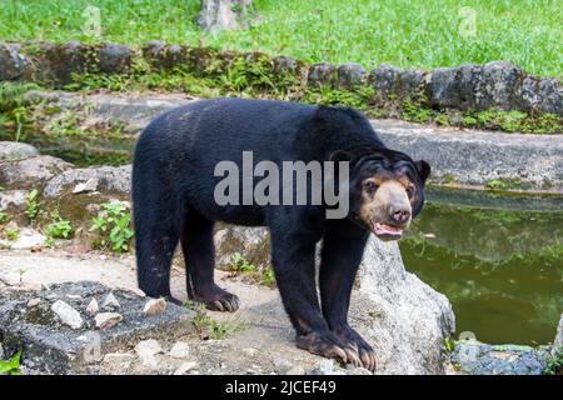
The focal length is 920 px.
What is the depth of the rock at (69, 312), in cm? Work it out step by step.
Opposite edges: (52, 303), (82, 326)
True size: about 16.1 cm
Apparent size = sqrt((82 - 52)^2 + (326 - 303)^2) = 38 px
Depth = focal length * true size / apparent size = 920 * 16.1 / 38 = 389.8 cm
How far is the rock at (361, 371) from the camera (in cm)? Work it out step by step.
Opposite edges: (346, 372), (371, 372)
True size: about 10.6 cm
Apparent size = 371 - 346 = 25 px
Depth = focal length * true size / apparent size = 920 * 10.6 / 25 = 390.1 cm
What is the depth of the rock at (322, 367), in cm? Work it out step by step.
Opposite edges: (310, 369), (334, 369)
True size: about 9.5 cm
Apparent size = 334 - 310 = 24 px
Depth = focal length * true size / apparent size = 920 * 9.5 / 24 = 364.2 cm
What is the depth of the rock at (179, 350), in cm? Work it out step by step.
Opposite edges: (170, 350), (190, 350)
True size: about 8.4 cm
Apparent size = 190 - 170 = 20 px
Depth = focal length * true size / apparent size = 920 * 8.4 / 20 = 386.4 cm
